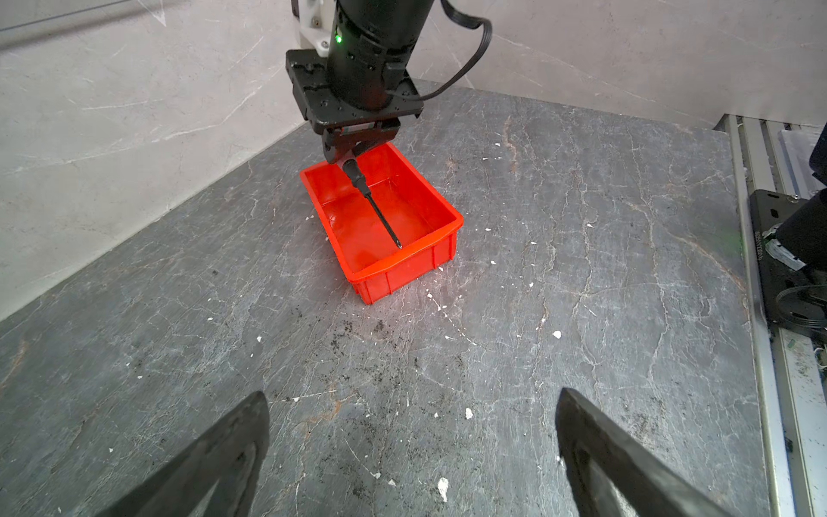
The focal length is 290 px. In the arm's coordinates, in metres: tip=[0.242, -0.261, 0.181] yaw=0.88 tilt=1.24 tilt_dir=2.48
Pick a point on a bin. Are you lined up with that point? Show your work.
Bin: pixel (403, 275)
Spot straight below the gripper: (433, 493)
Gap right in the image ≈ -0.020 m
Gap up in the image ≈ 0.174 m
Image right, in the arm's axes = (cos(yaw), sin(yaw)) = (cos(0.88), sin(0.88)) = (0.637, 0.771)
Image up, in the arm's axes = (-sin(yaw), cos(yaw)) = (-0.771, 0.637)
Move = gap right × image right + gap up × image up = -0.020 × (0.637, 0.771) + 0.174 × (-0.771, 0.637) = (-0.147, 0.095) m
New position = tip + move = (0.242, -0.261) + (-0.147, 0.095) = (0.095, -0.166) m
Length of the move = √((-0.147)² + 0.095²) = 0.175 m
Lined up (within 0.02 m)? 0.175 ≥ 0.02, so no
